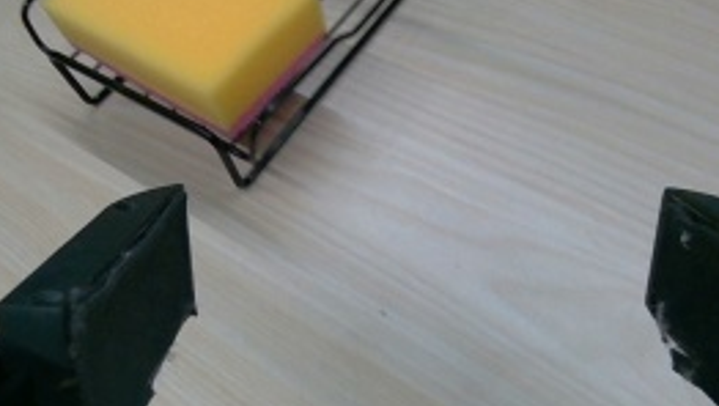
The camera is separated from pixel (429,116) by 11.5 in.
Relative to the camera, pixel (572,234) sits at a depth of 10.0 in.
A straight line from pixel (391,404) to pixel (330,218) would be 3.3 in long.
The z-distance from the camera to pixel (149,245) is 3.2 in.
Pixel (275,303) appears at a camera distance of 9.9 in.
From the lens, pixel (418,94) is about 11.8 in away.
